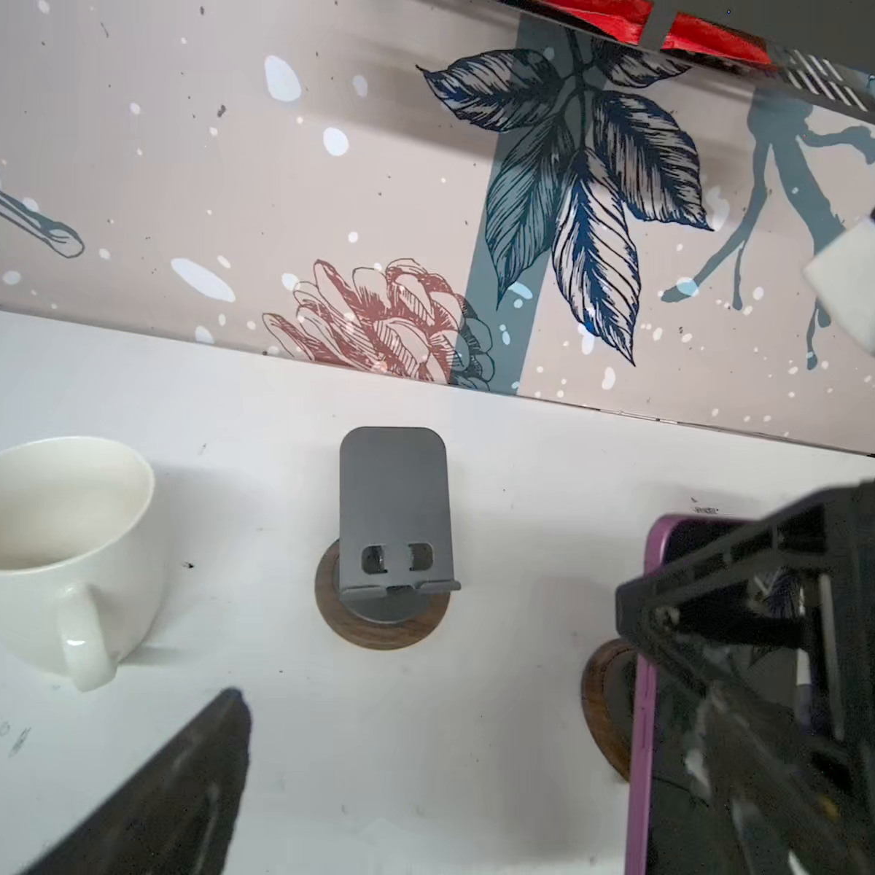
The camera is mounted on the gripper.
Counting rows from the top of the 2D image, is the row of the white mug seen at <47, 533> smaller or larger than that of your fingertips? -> smaller
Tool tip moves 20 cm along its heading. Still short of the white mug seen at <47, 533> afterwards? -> no
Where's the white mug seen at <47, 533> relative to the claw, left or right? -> left
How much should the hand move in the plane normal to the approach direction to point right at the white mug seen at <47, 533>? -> left: 22.0 cm, down: 7.5 cm
